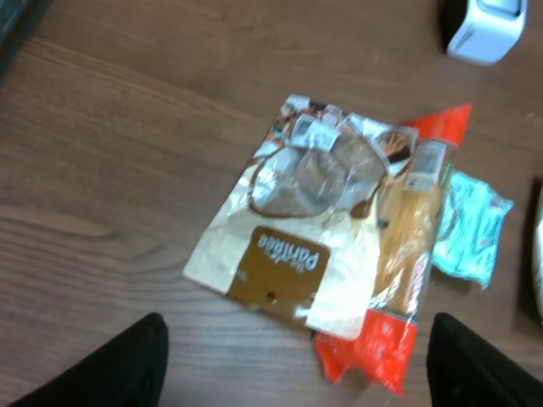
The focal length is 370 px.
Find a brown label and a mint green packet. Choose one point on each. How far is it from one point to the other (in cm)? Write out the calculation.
Brown label: at (284, 261), depth ≈ 30.6 cm
Mint green packet: at (475, 208), depth ≈ 39.4 cm
Gap across the image ≈ 20.9 cm
Depth gap = 39.4 - 30.6 = 8.8 cm
Total distance = √(gap across the image² + depth gap²) = √(20.9² + 8.8²) = 22.7 cm
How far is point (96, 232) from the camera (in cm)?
30.8
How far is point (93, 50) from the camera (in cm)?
36.7
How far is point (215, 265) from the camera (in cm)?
31.3
